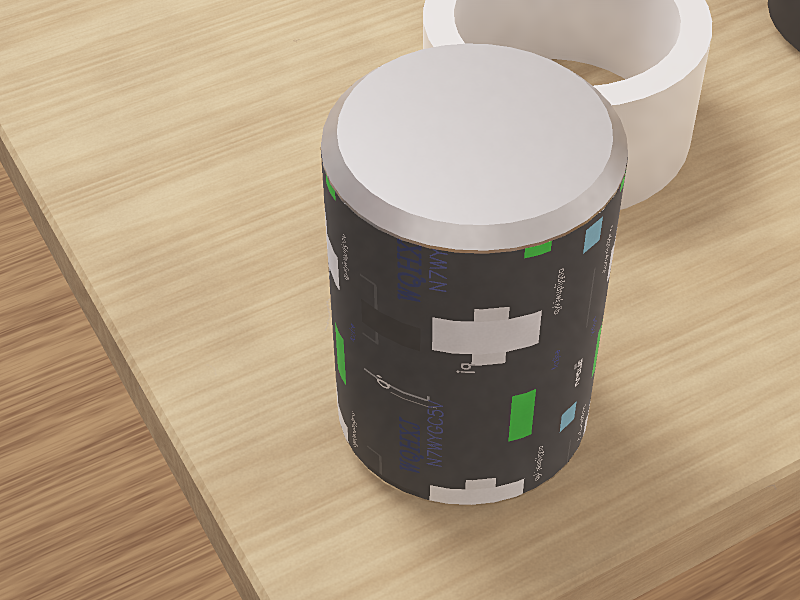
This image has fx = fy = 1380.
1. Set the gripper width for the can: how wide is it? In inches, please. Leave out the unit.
2.8
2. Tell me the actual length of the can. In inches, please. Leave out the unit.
5.0
